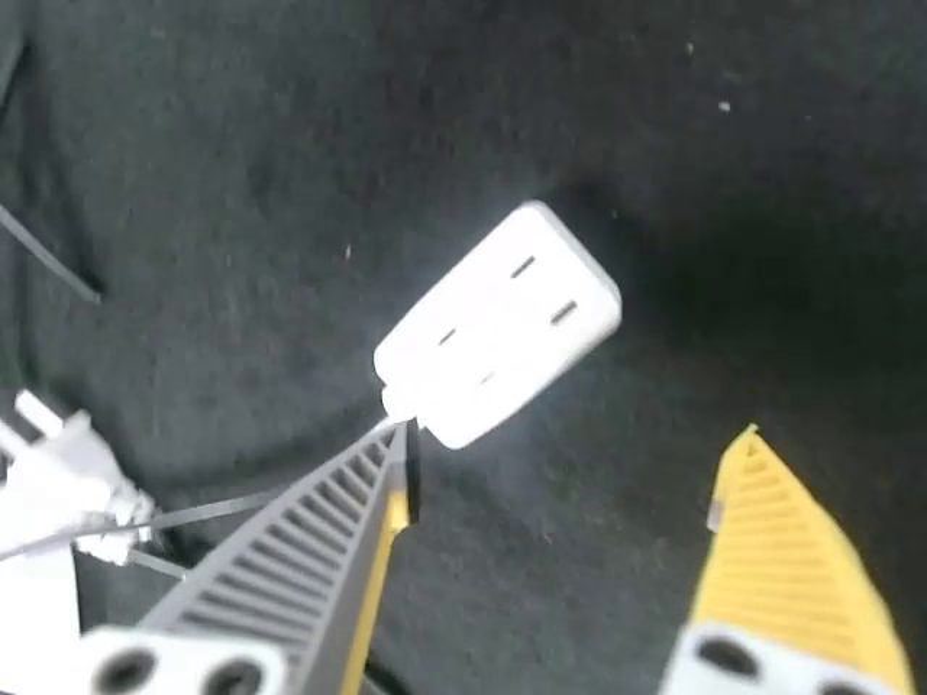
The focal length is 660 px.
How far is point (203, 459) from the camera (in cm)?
18.9
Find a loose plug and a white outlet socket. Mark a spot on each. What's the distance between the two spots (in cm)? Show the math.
Loose plug: at (57, 461), depth ≈ 17.8 cm
White outlet socket: at (500, 326), depth ≈ 14.2 cm
Offset in the image plane ≈ 12.2 cm
Depth offset = 17.8 − 14.2 = 3.6 cm
Straight-line distance = √(offset in the image plane² + depth offset²) = √(12.2² + 3.6²) = 12.7 cm
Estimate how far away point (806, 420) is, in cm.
14.3
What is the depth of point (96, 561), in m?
0.206
